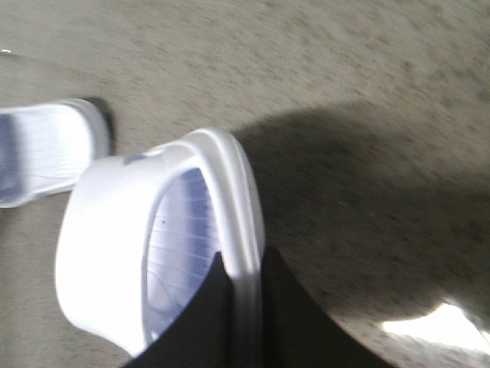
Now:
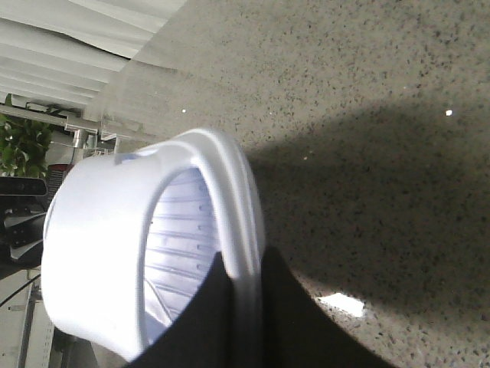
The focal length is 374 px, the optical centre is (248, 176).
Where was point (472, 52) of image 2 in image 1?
out of view
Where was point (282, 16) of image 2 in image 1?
out of view
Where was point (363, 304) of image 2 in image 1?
hidden
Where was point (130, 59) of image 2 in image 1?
out of view
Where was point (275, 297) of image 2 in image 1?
on the gripper
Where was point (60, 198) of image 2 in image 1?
moved
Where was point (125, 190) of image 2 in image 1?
moved
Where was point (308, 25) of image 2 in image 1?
out of view
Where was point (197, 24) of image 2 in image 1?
out of view
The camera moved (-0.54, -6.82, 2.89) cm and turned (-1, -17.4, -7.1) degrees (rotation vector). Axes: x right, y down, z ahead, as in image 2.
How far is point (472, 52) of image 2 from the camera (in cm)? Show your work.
Same point in image 1: out of view, so can't triangulate
Estimated depth ≈ 17.7 cm
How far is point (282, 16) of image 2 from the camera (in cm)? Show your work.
Same point in image 1: out of view, so can't triangulate
Estimated depth ≈ 33.3 cm
